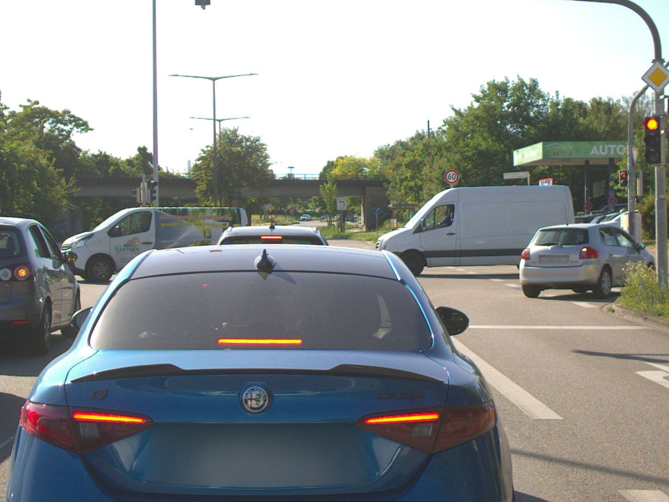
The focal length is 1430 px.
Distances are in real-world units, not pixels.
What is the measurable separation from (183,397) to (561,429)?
6627 millimetres

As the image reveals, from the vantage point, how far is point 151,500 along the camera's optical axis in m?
4.61

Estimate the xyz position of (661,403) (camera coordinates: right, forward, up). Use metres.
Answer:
(2.85, 12.52, -1.32)

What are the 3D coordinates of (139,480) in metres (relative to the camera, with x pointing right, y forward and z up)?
(-0.63, 4.63, -0.73)

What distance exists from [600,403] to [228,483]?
8.26 metres

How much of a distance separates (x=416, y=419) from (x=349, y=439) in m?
0.23

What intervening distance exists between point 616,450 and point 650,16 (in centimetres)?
1615

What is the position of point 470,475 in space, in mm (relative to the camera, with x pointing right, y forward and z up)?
(443, 4669, -725)

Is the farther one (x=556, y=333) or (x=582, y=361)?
(x=556, y=333)

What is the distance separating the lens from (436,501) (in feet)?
15.1

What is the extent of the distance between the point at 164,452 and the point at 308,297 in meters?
0.85

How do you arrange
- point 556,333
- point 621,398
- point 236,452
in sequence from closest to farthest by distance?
point 236,452 → point 621,398 → point 556,333

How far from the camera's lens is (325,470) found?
15.1 ft

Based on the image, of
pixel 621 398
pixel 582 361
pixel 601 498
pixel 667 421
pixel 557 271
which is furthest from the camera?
pixel 557 271

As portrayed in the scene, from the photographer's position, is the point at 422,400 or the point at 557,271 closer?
the point at 422,400

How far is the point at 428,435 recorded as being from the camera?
4.70 meters

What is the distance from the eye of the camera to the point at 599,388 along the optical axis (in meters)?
13.6

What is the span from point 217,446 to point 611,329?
55.1 feet

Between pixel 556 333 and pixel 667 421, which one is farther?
pixel 556 333

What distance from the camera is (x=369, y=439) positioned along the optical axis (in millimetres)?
4516

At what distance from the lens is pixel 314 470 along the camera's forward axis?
4583 millimetres

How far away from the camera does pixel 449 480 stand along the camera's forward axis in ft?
15.3

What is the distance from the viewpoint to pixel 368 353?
484 cm
